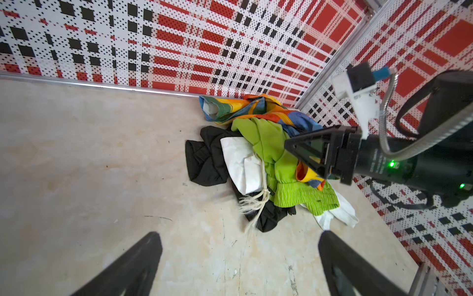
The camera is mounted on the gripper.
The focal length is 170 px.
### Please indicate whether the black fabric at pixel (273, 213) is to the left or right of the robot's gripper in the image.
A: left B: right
B

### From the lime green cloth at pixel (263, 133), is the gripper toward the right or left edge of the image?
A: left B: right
A

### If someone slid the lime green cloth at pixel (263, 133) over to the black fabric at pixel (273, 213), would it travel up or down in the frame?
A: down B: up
A

